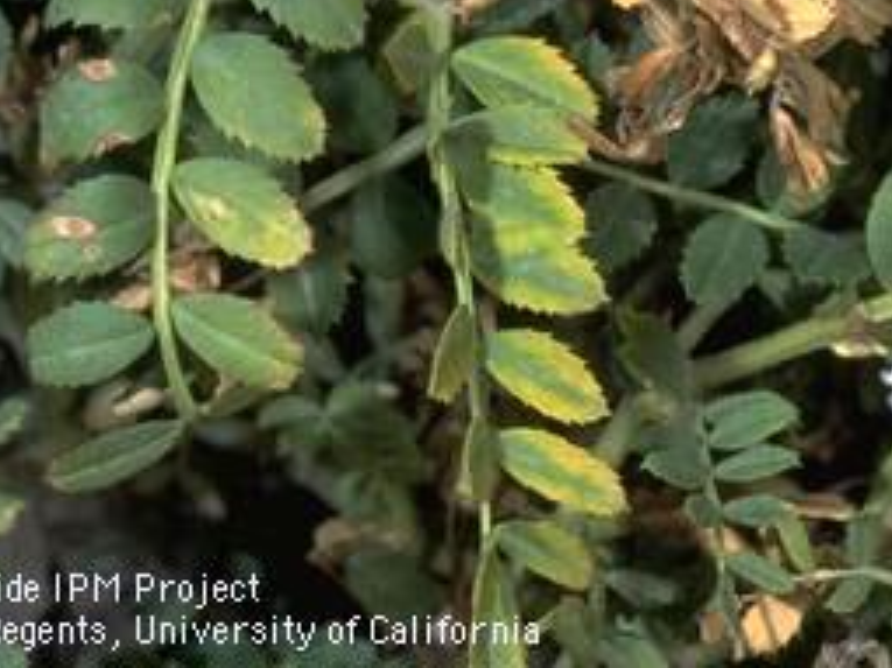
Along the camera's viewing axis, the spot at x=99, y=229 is 15.9 inches out.
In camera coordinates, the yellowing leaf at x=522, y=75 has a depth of 15.9 inches.
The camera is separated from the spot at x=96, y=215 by 15.9 inches.
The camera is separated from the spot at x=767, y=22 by 15.3 inches.
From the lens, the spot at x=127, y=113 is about 15.9 inches away.
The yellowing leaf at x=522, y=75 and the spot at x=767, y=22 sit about 1.1 inches from each other.
